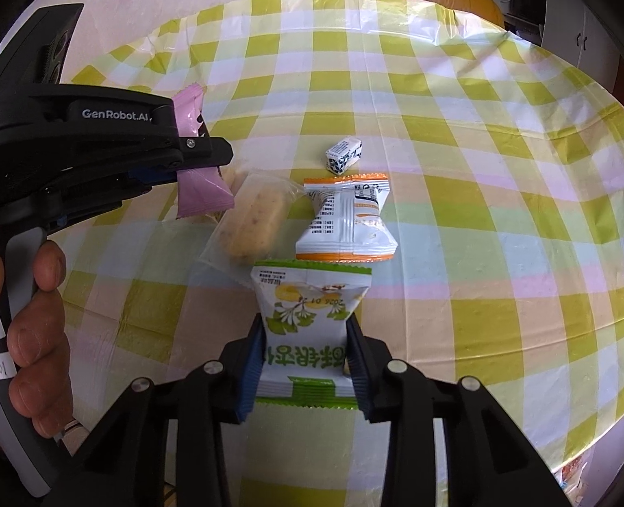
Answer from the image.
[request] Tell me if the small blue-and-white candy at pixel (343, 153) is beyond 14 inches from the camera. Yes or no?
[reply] no
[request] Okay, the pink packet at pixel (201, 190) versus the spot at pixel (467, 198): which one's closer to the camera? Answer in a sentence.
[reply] The nearer to the camera, of the pink packet at pixel (201, 190) and the spot at pixel (467, 198), is the pink packet at pixel (201, 190).
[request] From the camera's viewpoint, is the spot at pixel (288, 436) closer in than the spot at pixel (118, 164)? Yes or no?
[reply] no
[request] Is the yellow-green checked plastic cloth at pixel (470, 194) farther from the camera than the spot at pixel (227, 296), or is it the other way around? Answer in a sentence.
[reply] Of the yellow-green checked plastic cloth at pixel (470, 194) and the spot at pixel (227, 296), the one sitting further away is the yellow-green checked plastic cloth at pixel (470, 194).
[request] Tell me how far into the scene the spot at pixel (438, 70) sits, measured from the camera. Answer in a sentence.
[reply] Judging by eye, the spot at pixel (438, 70) is 10.7 inches from the camera.
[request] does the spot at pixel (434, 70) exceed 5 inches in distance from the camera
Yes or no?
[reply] yes
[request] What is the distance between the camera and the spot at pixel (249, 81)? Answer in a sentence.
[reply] The camera sees the spot at pixel (249, 81) at a depth of 12.2 inches.
